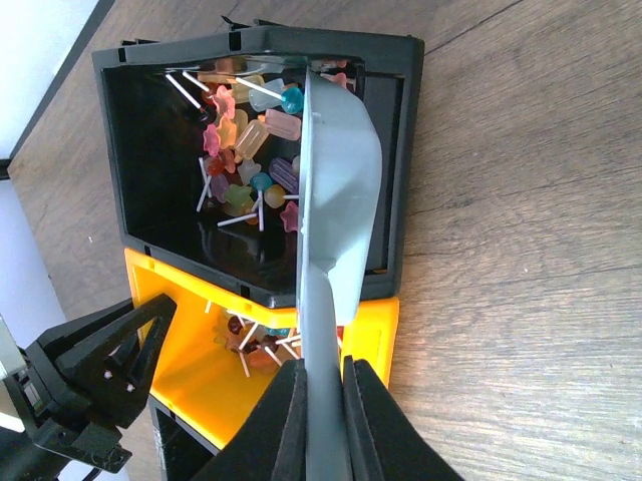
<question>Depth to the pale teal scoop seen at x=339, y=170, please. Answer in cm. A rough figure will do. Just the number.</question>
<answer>13</answer>
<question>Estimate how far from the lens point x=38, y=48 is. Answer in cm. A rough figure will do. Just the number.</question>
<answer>41</answer>
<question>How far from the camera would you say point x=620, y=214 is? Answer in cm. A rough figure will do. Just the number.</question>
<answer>16</answer>
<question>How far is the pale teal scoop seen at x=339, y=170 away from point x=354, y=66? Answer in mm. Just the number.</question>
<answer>62</answer>
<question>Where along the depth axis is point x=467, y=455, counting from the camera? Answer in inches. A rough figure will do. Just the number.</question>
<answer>9</answer>
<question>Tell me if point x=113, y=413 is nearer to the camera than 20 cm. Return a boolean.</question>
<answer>False</answer>
